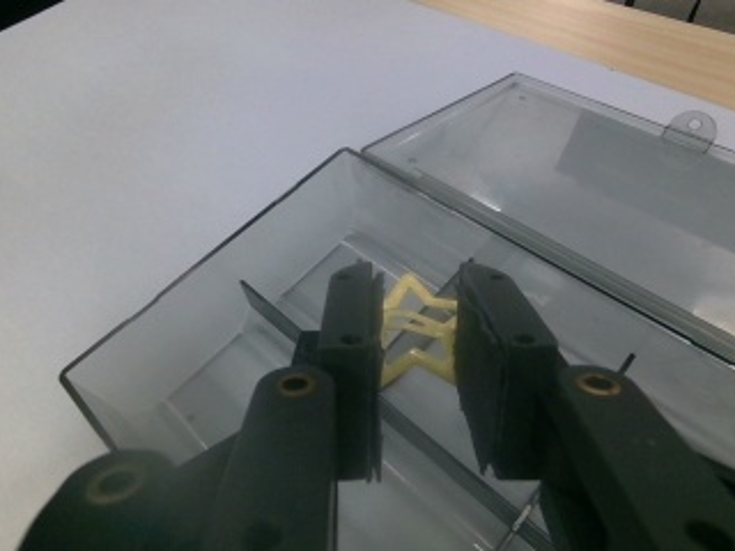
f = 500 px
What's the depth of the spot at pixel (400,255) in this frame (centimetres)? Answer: 20.7
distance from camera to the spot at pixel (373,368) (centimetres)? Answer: 7.6
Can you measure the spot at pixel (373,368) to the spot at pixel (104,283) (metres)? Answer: 0.187
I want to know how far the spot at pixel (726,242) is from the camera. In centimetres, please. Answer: 19.0
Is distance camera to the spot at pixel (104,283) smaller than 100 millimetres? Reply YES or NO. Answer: NO
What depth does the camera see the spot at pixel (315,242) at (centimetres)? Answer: 20.2
